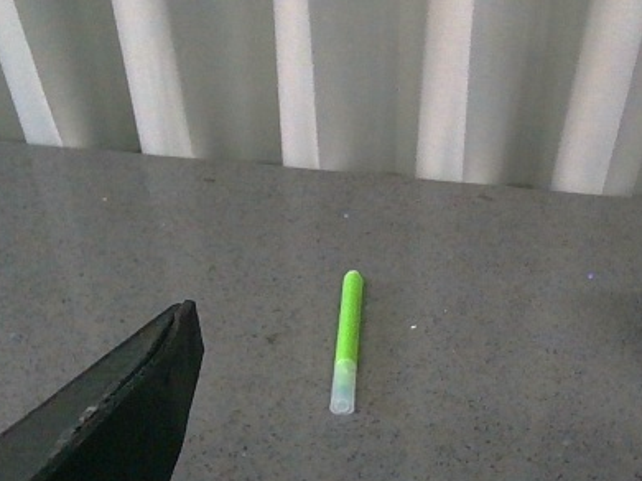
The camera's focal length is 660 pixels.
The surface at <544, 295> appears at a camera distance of 20.8 inches.
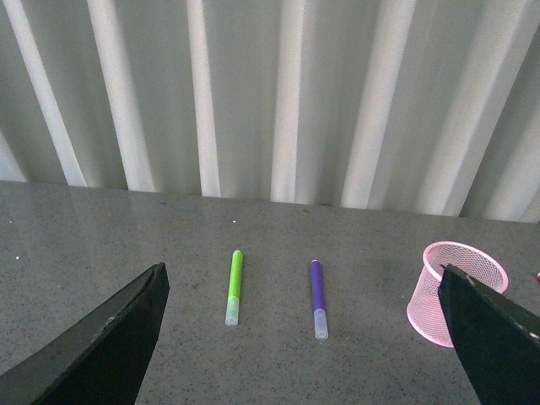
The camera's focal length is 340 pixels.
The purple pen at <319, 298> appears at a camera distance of 18.1 inches.
